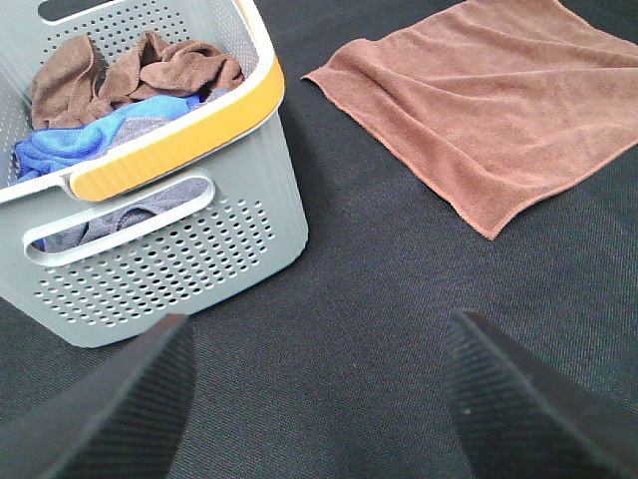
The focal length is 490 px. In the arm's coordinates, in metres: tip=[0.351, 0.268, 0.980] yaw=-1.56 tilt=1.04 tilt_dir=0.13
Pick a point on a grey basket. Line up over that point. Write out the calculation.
Grey basket: pixel (179, 250)
Going straight down, the gripper lands: below the image
Error right in the image ≈ -0.130 m
Error up in the image ≈ 0.153 m
Image right, in the arm's axes = (cos(yaw), sin(yaw)) = (cos(-1.56), sin(-1.56)) = (0.011, -1.000)
Image up, in the arm's axes = (-sin(yaw), cos(yaw)) = (1.000, 0.011)
Move = error right × image right + error up × image up = -0.130 × (0.011, -1.000) + 0.153 × (1.000, 0.011) = (0.152, 0.132) m
Target = tip + move = (0.351, 0.268) + (0.152, 0.132) = (0.503, 0.400) m
Length of the move = √(0.152² + 0.132²) = 0.201 m
Lined up before moving (within 0.02 m)? 0.201 ≥ 0.02, so no
